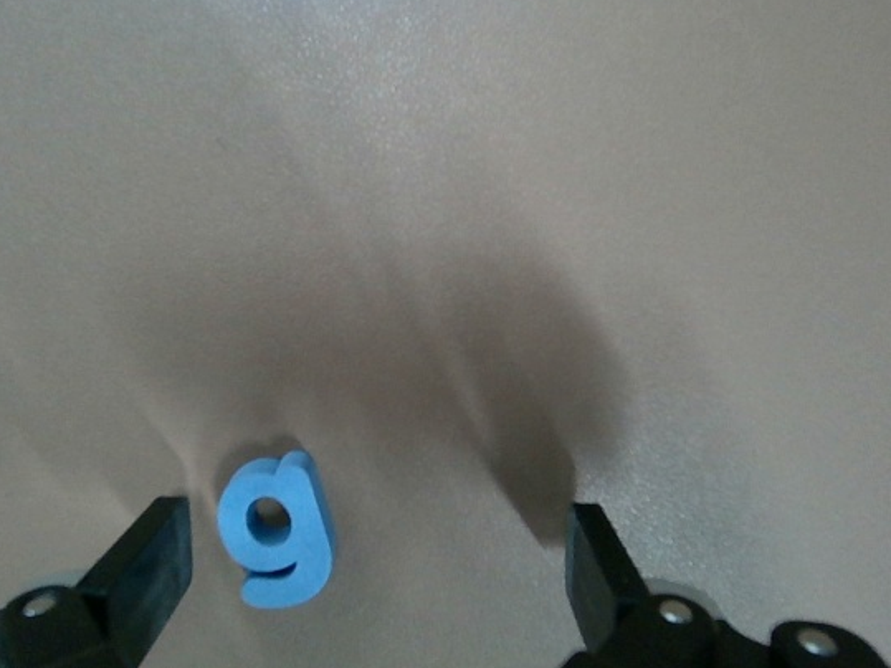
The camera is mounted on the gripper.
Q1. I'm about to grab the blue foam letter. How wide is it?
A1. Around 25 mm, I'd say.

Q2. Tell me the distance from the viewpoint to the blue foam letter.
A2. It's about 146 mm away.

